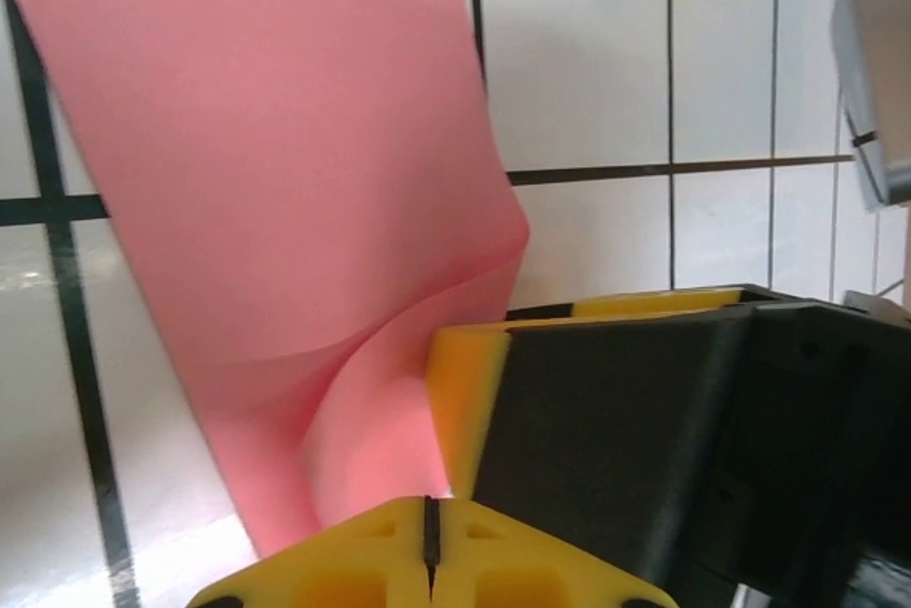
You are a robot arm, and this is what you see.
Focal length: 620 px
fingertip-to-pink-red paper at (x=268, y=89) distance - 3 in
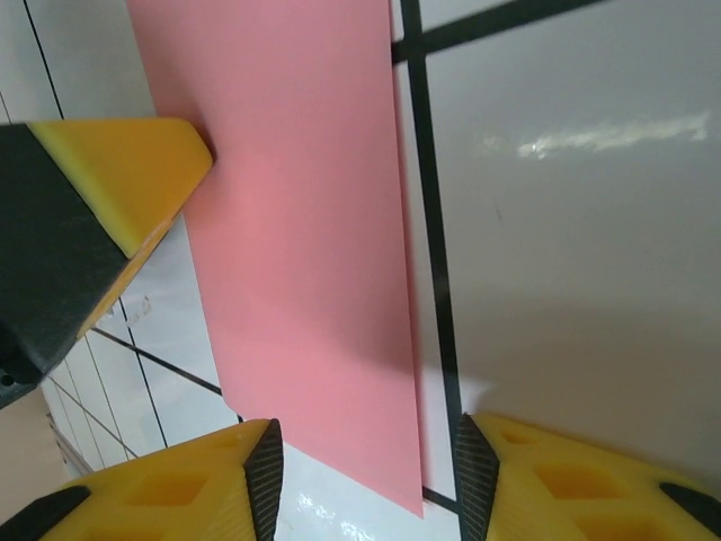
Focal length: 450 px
fingertip-to-pink paper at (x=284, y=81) distance - 3 in
